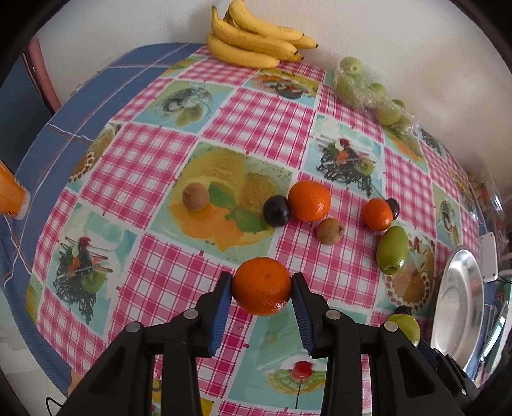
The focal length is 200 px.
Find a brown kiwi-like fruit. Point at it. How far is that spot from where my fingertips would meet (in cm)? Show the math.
Where the fingertips would meet: at (259, 276), depth ≈ 13.1 cm
Brown kiwi-like fruit: at (329, 231), depth ≈ 16.6 cm
Ahead = object depth - fingertip depth = 16.6 - 13.1 = 3.5 cm
Right of the fingertips ≈ 6.2 cm
Down from the fingertips ≈ -2.9 cm
Total distance = √(ahead² + right² + down²) = √(3.5² + 6.2² + (-2.9)²) = 7.7 cm
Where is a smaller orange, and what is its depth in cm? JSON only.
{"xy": [377, 212], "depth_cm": 17.3}
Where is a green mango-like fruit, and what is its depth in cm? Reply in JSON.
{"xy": [392, 254], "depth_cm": 15.8}
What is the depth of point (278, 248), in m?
0.176
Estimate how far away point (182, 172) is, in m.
0.189
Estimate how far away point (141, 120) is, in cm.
20.6
